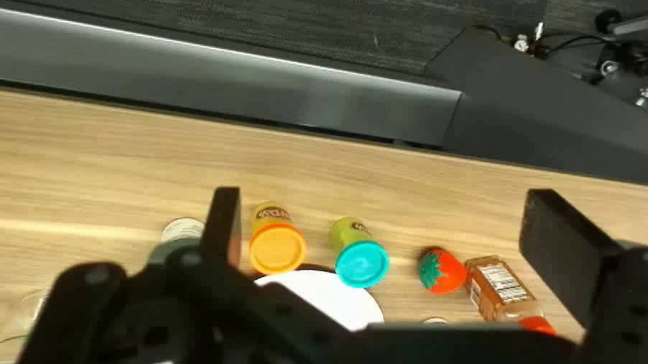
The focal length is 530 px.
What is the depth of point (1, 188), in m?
0.461
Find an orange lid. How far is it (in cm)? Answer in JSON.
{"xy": [276, 243], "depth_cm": 45.9}
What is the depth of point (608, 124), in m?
0.897
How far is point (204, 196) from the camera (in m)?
0.493
